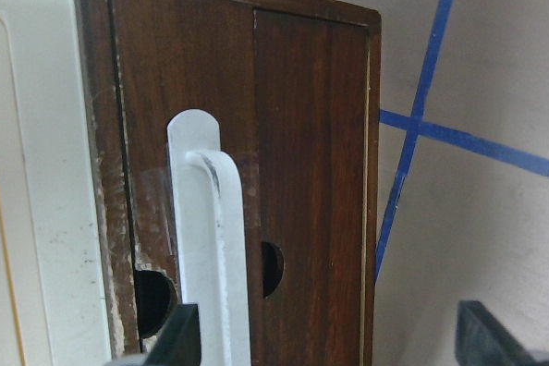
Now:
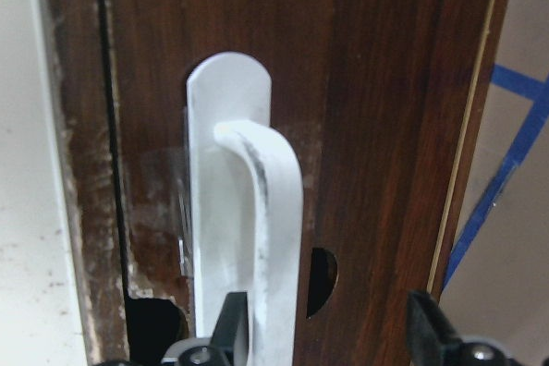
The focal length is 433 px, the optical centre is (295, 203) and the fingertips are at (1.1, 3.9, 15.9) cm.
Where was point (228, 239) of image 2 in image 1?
[199, 227]
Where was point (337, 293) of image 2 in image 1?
[286, 279]
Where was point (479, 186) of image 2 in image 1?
[385, 195]
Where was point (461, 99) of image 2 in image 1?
[359, 134]
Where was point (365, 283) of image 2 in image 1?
[308, 272]
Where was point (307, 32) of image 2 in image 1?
[239, 96]
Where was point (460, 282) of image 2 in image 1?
[387, 274]
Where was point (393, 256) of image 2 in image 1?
[327, 251]
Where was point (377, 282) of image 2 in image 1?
[317, 272]
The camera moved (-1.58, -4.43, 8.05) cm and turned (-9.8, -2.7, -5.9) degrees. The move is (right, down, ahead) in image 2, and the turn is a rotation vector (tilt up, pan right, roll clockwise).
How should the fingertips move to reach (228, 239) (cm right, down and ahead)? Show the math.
In image 1: (199, 227)
Lens distortion: small
With the camera's turn undone = (199, 227) rotated by (9.8, 2.7, 5.9) degrees = (221, 144)
Disparity in y = 144 - 239 = -95 px
Pixels from centre = 144 - 203 = -59 px
Depth = (focal length * move down - pixels from centre * move ahead) / disparity = (433 * (-4.43) - (-59) * 8.05) / (-95) = (-1918.19 - (-474.95)) / (-95) = -1443.24 / (-95) = 15.2 cm
Right of the camera = (x - centre x) * depth / focal length = (228 - 295) * 15.2 / 433 = -2.4 cm
Down from the camera = (y - centre y) * depth / focal length = (239 - 203) * 15.2 / 433 = 1.3 cm
Offset = (right, down, depth) - fingertips = (-2.4, 1.3, 15.2) - (1.1, 3.9, 15.9) = (-3.5, -2.6, -0.7) cm
Between the fingers? no
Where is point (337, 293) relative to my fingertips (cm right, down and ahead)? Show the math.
In image 1: (286, 279)
Lens distortion: small
With the camera's turn undone = (286, 279) rotated by (9.8, 2.7, 5.9) degrees = (303, 204)
Disparity in y = 204 - 293 = -89 px
Pixels from centre = 204 - 203 = 1 px
Depth = (focal length * move down - pixels from centre * move ahead) / disparity = (433 * (-4.43) - 1 * 8.05) / (-89) = (-1918.19 - 8.05) / (-89) = -1926.24 / (-89) = 21.6 cm
Right of the camera = (x - centre x) * depth / focal length = (337 - 295) * 21.6 / 433 = 2.1 cm
Down from the camera = (y - centre y) * depth / focal length = (293 - 203) * 21.6 / 433 = 4.5 cm
Offset = (right, down, depth) - fingertips = (2.1, 4.5, 21.6) - (1.1, 3.9, 15.9) = (1.0, 0.6, 5.7) cm
Between the fingers? no
